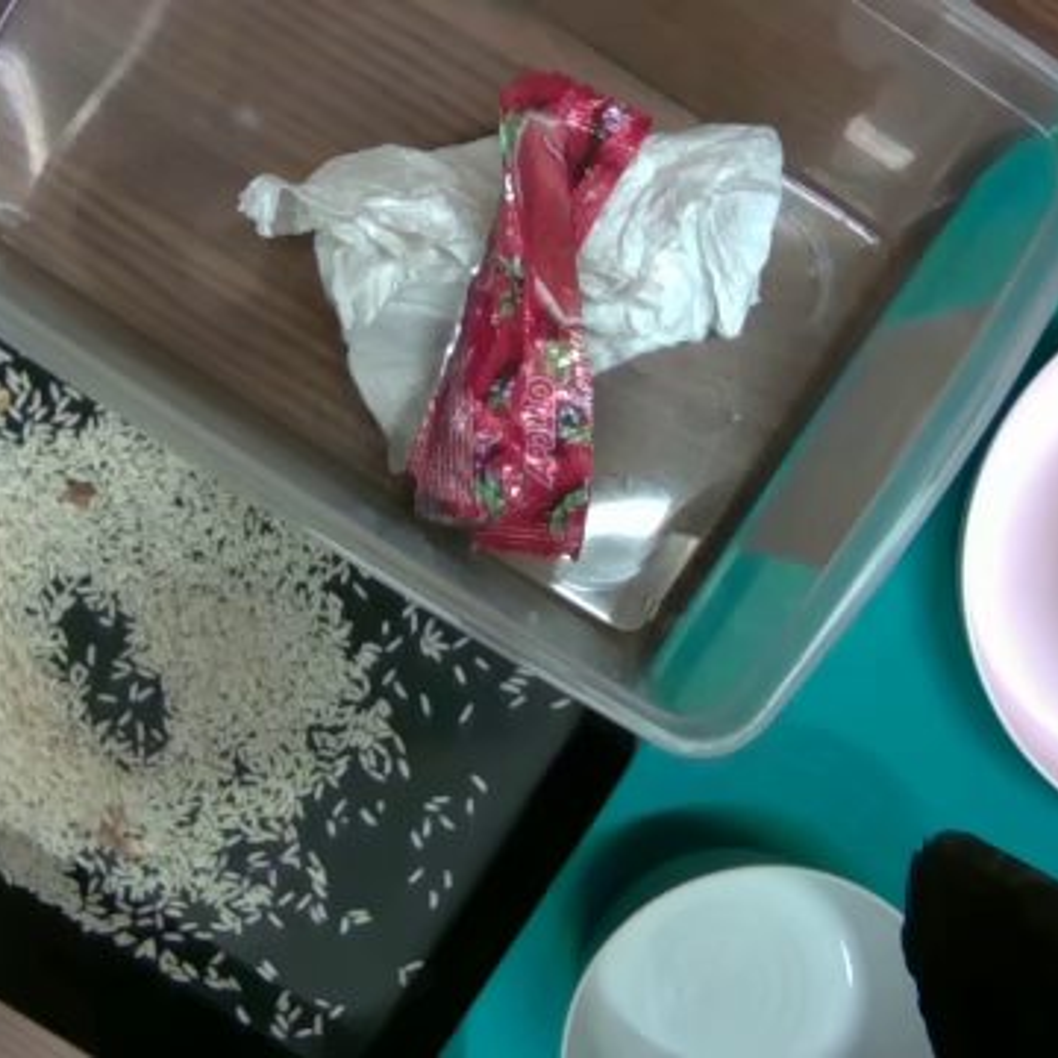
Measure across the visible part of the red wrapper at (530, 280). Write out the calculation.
Real size ≈ 13.3 cm
Endpoints: (488, 548), (563, 77)
Size in pixels = √((563 − 488)² + (548 − 77)²) = 477 px
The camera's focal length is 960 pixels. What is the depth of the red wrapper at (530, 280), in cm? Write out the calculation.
Distance from the camera = focal length × real size / size in pixels = 960 × 13.3 / 477 = 26.8 cm
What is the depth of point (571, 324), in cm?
26.0
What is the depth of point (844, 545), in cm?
22.8
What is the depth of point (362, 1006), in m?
0.327
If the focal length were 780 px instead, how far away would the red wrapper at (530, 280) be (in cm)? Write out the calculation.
Distance from the camera = focal length × real size / size in pixels = 780 × 13.3 / 477 = 21.7 cm
